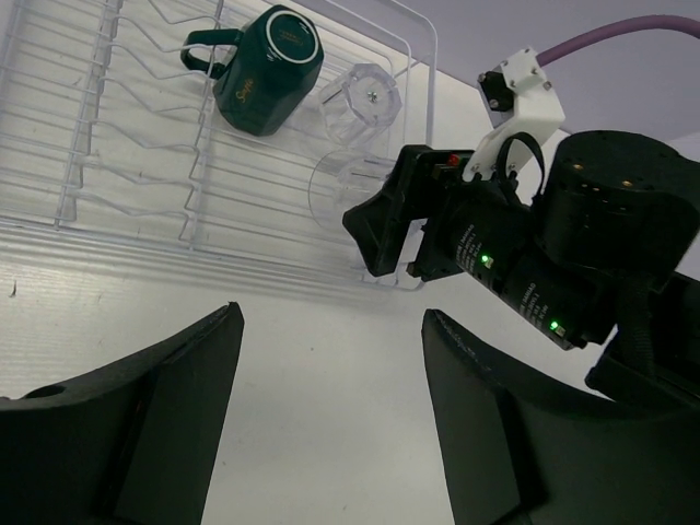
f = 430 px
**If I tell the robot to shift its gripper leftward in the camera frame, will that help it reach the dark green mug?
A: no
B: yes**
B

**The dish rack at [120, 153] would linger in the frame longest under a pan in which direction, left or right?
A: left
B: right**
A

**Seen from the camera, to align the gripper with the dark green mug, should I move the dark green mug left or right?
A: left
B: right**
B

